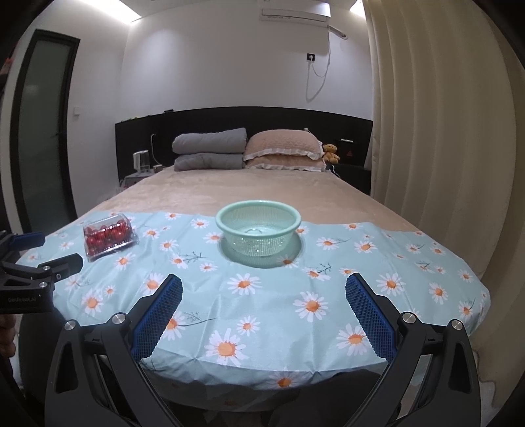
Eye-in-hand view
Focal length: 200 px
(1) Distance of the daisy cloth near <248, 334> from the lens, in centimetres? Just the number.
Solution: 27.6
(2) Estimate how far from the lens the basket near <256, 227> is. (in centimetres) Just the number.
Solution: 59.2
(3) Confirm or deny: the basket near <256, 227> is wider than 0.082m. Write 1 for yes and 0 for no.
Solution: 1
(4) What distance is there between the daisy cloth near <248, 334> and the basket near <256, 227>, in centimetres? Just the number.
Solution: 35.1
